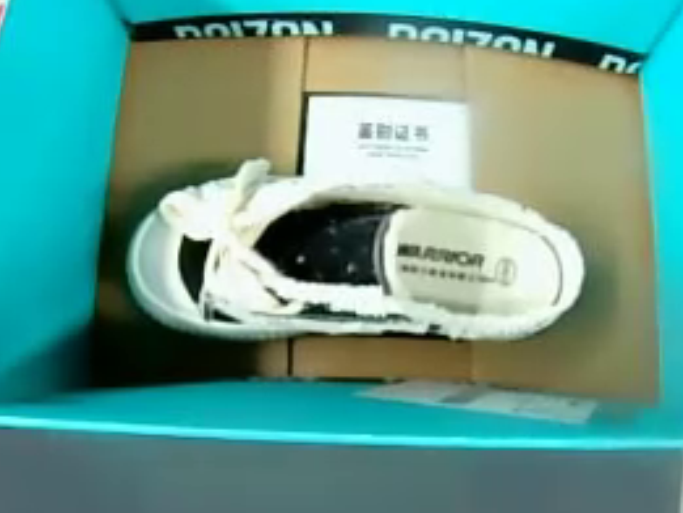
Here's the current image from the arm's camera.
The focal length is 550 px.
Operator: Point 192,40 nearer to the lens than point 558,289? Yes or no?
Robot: No
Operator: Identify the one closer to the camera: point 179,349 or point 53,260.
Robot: Point 53,260
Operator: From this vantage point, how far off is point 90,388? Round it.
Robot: 0.33 m
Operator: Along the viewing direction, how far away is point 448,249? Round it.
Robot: 0.31 m
